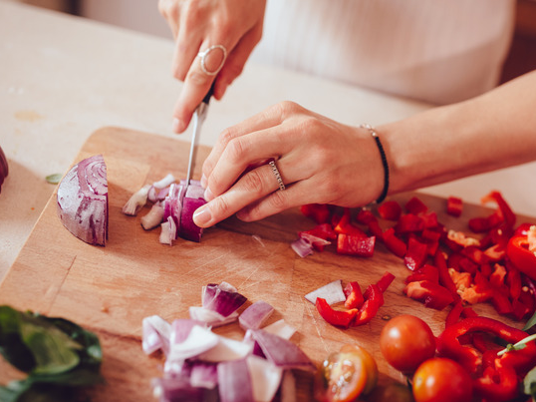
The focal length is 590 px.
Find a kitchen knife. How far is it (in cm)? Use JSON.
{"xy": [196, 130], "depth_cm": 44.7}
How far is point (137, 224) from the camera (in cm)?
43.2
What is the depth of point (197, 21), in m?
0.442
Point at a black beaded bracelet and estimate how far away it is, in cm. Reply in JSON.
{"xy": [383, 162], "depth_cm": 45.9}
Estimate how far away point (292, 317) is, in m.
0.405
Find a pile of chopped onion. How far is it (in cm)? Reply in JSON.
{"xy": [169, 208], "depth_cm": 42.8}
